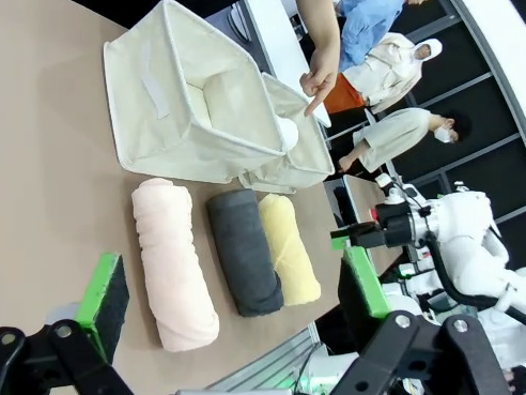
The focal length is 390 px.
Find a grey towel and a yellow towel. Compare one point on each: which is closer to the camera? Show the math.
Grey towel: pixel (246, 252), depth ≈ 58.2 cm
Yellow towel: pixel (290, 248), depth ≈ 71.9 cm
Compare the depths: 58.2 < 71.9
Closer to the camera: grey towel
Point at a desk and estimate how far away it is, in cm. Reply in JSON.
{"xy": [5, 168], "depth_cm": 36.0}
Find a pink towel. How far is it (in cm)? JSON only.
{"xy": [173, 264], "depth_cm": 43.7}
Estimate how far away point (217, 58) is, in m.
0.70
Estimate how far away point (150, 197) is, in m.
0.47
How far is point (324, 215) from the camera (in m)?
1.15
